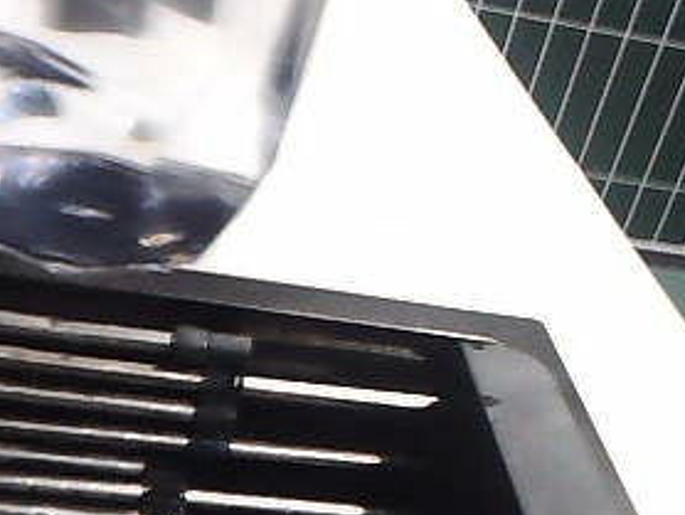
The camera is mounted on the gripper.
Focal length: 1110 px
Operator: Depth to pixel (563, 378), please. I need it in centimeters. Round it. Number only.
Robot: 45
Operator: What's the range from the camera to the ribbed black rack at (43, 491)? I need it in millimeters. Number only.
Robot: 427
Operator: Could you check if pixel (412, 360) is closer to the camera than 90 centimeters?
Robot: Yes.
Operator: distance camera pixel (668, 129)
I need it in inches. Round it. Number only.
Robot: 90
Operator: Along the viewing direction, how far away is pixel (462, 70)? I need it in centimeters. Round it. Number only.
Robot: 79
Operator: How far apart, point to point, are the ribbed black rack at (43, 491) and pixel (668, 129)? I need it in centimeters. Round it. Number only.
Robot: 206
